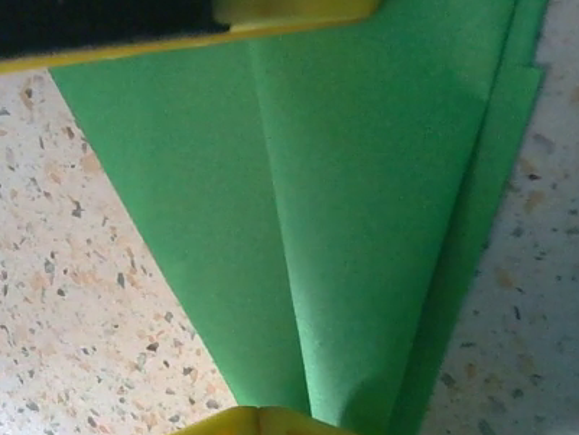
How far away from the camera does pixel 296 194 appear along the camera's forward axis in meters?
0.091

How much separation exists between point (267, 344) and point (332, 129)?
41mm

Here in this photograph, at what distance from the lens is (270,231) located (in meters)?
0.095

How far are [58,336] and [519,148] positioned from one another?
0.344 ft

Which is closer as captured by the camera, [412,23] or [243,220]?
[412,23]

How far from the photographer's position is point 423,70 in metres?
0.078

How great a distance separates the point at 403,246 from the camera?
0.086m

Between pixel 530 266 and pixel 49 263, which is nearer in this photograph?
pixel 530 266

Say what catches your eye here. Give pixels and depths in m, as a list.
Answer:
- folded paper (364, 191): 0.086 m

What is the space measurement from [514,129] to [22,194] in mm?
99

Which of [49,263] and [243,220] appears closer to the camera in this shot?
[243,220]

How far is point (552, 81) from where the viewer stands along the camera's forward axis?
0.074 metres

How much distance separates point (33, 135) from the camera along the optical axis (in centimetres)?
11.5

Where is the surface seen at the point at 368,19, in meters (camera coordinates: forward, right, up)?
(0.078, 0.011, 0.027)

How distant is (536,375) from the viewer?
8.4 cm

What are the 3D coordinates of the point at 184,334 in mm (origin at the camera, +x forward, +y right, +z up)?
(111, -21, -23)

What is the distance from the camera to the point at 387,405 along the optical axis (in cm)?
9.4

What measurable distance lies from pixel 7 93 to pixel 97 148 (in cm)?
2.6
